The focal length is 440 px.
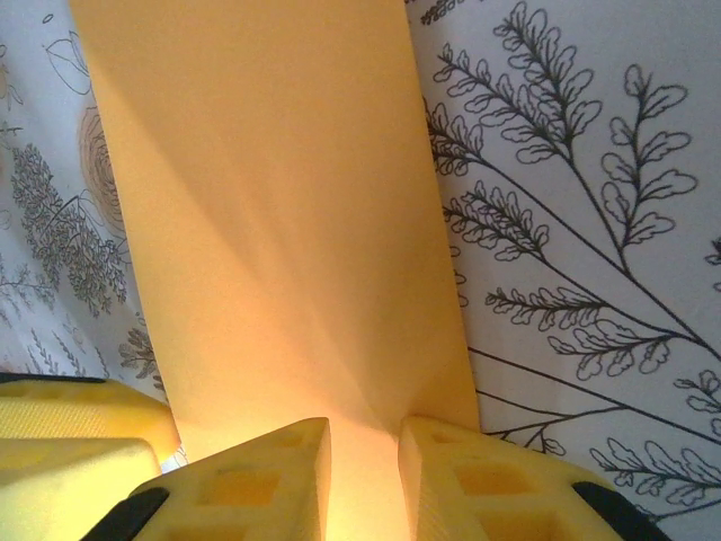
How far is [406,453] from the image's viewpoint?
0.284ft

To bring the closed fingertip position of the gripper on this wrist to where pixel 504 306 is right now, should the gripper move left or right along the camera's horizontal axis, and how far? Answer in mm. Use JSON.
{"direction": "right", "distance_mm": 22}

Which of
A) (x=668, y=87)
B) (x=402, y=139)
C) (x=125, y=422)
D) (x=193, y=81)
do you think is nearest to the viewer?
(x=668, y=87)

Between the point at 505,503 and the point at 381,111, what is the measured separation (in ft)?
0.207

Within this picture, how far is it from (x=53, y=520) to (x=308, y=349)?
2.72 inches

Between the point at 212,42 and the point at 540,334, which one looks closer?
the point at 540,334

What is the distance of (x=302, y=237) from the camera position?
3.66 inches

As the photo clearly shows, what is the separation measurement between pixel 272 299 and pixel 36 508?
0.069 metres

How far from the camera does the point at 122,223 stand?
0.139 metres

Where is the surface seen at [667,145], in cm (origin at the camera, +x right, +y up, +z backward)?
(3.8, 1.6, -5.5)

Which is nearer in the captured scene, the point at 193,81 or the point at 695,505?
the point at 695,505

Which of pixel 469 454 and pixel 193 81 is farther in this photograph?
pixel 193 81

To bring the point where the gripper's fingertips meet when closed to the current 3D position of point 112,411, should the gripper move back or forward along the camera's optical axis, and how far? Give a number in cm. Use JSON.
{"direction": "forward", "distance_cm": 4.5}

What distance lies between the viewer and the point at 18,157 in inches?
6.76

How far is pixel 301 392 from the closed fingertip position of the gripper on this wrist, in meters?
0.022

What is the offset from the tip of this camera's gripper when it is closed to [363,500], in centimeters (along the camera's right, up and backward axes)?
(-0.1, -2.0, -1.2)

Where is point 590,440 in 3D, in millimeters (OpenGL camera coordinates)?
(37, -27, -70)

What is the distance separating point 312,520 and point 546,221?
0.188ft

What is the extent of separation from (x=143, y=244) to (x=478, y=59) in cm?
10.5

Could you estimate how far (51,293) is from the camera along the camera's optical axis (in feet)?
0.628

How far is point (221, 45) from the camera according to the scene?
0.300ft

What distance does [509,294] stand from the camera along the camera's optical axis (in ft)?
0.236

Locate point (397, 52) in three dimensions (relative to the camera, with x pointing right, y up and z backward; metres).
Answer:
(0.005, 0.035, -0.071)

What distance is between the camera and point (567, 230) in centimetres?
6.4

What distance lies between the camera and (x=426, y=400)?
87 millimetres

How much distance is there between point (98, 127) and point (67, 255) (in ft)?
0.213

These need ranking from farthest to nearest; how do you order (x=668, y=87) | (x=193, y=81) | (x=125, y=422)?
1. (x=125, y=422)
2. (x=193, y=81)
3. (x=668, y=87)
